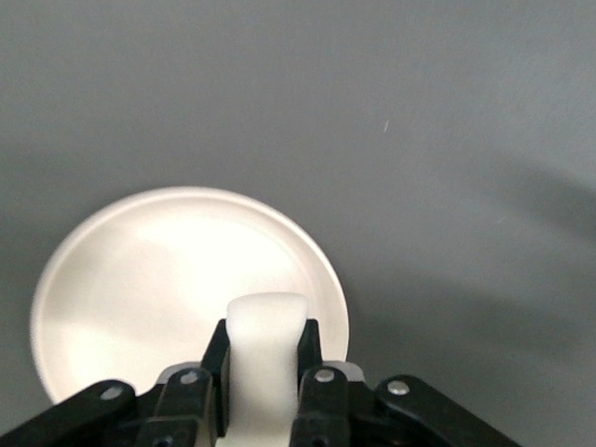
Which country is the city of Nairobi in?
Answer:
Kenya
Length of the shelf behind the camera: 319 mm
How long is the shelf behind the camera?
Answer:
The shelf behind the camera is 319 mm long.
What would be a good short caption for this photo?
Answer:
Robot gripper over a pale plate
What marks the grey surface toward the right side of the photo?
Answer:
Soft, dark shadows
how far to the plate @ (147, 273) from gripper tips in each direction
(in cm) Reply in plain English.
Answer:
Estimate: 8.9 cm to the left, 0.2 cm up and 12.5 cm forward.
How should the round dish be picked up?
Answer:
Grip it gently by the rim and keep it level.
